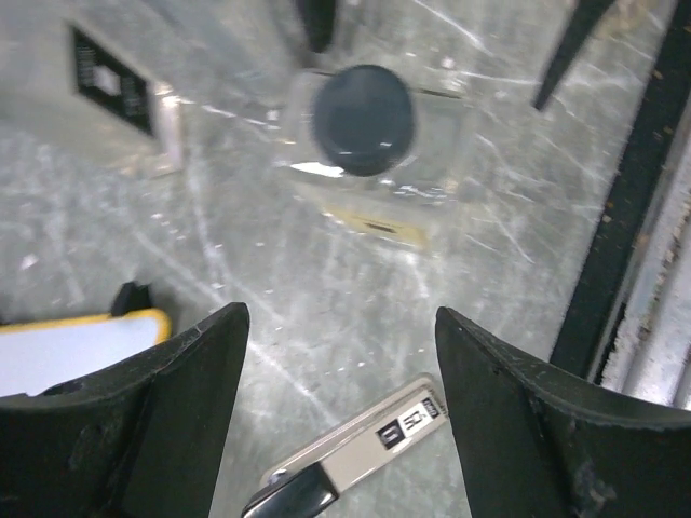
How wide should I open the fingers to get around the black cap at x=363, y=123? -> 3.3 centimetres
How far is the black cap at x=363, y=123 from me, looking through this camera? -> 13.7 centimetres
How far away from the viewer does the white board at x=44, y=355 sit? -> 31.5 centimetres
